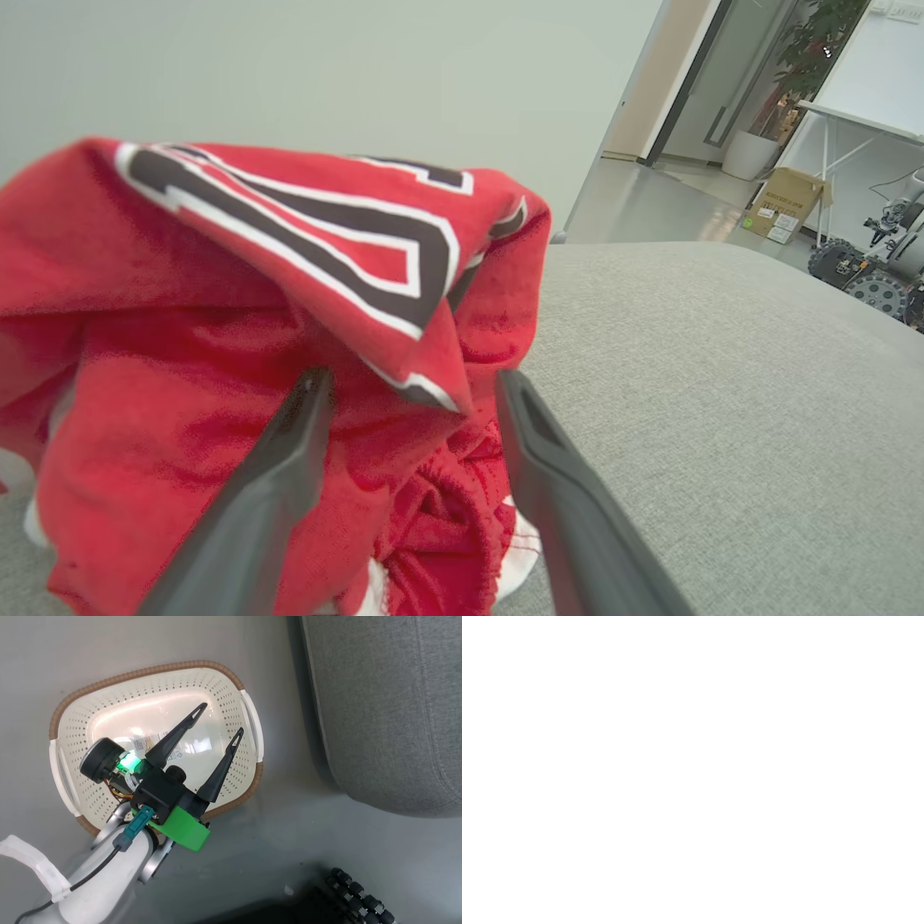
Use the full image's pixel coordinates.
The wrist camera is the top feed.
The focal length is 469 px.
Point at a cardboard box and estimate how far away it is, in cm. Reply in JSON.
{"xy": [783, 204], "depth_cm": 242.6}
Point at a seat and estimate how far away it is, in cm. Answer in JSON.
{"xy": [739, 428], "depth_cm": 29.8}
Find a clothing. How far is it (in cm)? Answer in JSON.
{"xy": [167, 382], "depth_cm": 9.9}
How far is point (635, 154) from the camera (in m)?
3.546
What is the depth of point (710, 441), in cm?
28.0
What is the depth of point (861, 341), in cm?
48.9
